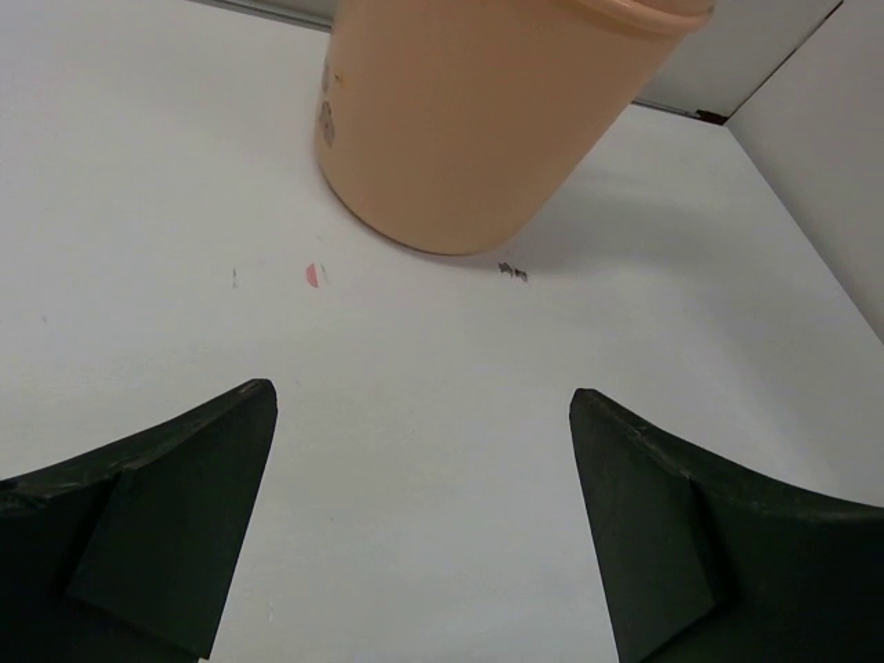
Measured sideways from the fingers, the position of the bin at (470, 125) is 21 millimetres right.
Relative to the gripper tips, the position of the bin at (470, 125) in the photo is higher.
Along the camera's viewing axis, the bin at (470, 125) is 334 millimetres out.
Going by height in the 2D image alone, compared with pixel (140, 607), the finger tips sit higher.
